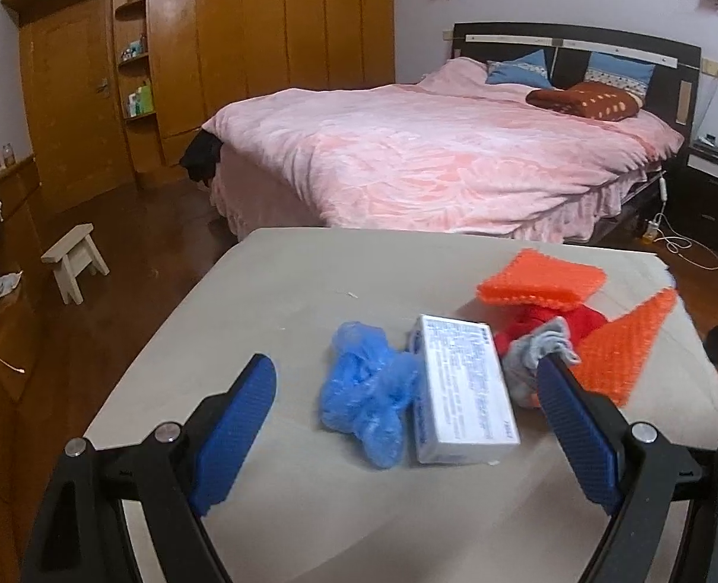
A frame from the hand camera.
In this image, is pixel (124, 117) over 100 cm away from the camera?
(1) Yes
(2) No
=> 1
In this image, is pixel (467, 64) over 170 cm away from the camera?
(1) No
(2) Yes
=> 2
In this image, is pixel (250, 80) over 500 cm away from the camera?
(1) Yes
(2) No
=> 2
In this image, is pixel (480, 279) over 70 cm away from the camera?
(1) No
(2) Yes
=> 1
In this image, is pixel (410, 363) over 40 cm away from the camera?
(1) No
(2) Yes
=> 1
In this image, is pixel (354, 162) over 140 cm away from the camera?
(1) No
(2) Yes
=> 1
